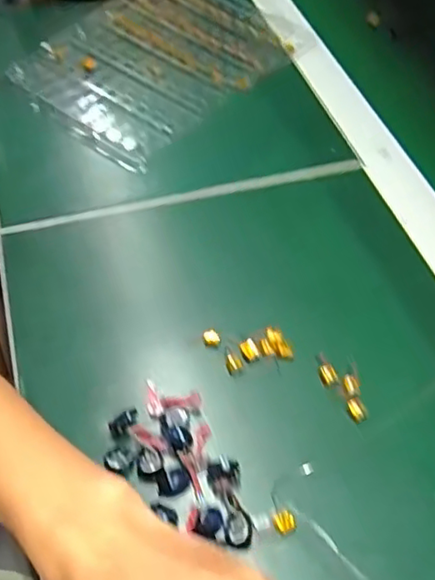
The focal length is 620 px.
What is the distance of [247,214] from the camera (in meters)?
0.519

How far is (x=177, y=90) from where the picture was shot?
583mm

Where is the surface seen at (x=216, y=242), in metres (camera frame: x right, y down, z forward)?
(-0.002, -0.038, 0.527)

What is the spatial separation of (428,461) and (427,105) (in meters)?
0.854

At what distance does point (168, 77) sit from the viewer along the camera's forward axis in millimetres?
594

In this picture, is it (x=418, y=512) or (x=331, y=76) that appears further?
(x=331, y=76)

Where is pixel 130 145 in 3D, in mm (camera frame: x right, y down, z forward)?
(-74, -120, 529)

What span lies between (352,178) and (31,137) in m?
0.274

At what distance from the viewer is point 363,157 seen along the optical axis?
0.527m

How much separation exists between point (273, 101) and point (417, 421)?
1.031 ft

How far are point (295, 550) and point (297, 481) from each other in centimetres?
3.9

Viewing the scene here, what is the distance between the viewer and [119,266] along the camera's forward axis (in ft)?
1.696

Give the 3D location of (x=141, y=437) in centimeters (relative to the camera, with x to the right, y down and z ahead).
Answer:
(-4.4, 8.5, 34.4)

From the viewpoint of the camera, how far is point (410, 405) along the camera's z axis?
13.91 inches

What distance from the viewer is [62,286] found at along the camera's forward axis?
51.1 centimetres

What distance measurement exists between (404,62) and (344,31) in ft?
0.423

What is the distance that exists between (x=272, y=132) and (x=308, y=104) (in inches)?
1.73

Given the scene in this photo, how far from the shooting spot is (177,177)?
19.91 inches

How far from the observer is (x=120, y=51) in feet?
2.052
